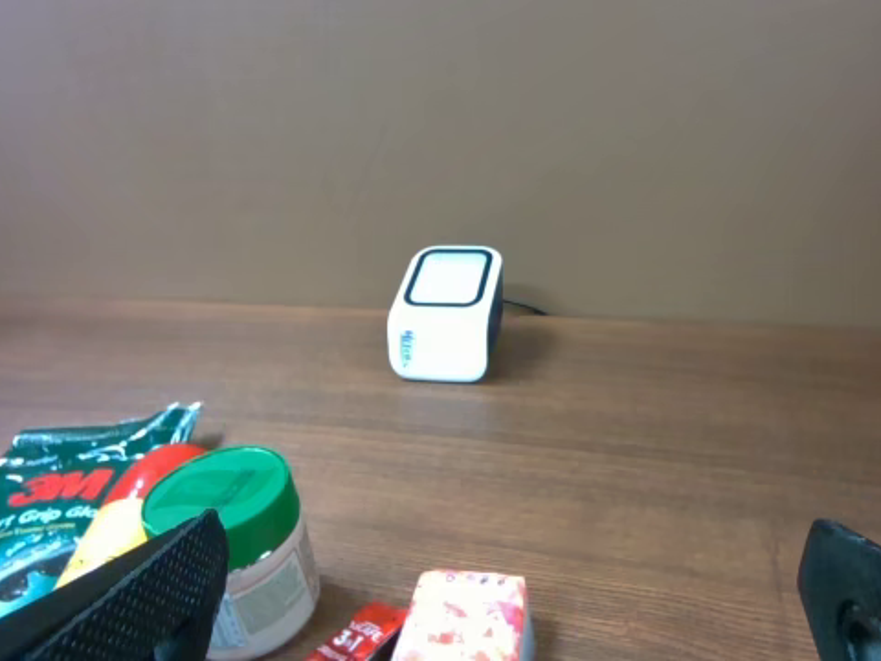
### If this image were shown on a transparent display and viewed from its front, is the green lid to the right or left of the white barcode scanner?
Left.

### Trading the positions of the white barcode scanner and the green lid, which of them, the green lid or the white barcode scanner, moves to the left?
The white barcode scanner.

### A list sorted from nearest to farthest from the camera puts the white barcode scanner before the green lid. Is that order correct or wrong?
Wrong.

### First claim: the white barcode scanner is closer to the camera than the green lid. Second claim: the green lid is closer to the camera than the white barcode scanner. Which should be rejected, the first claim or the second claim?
The first claim.

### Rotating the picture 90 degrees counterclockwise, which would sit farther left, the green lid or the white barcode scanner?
The white barcode scanner.

